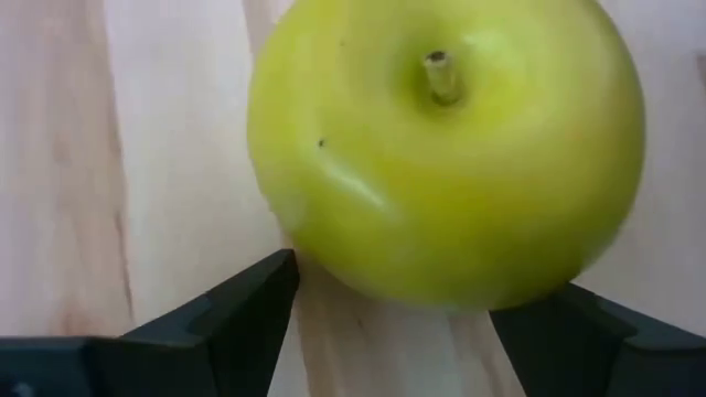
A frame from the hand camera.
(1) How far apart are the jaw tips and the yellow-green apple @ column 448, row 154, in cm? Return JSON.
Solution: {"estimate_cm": 5.8}
